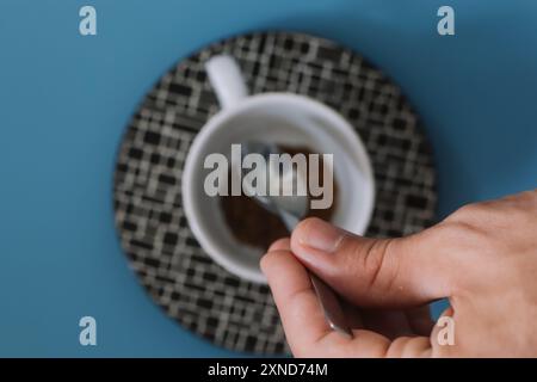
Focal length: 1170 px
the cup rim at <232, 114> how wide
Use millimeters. roughly 74 millimeters
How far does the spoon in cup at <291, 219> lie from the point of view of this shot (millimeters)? Depth: 491 millimeters.
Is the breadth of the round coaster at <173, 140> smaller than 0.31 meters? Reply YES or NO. YES.
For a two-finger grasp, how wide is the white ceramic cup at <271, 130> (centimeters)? roughly 7.3 centimeters
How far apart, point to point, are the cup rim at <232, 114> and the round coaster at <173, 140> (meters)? 0.042 meters or so.
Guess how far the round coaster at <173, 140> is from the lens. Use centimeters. That's 49.4 centimeters.
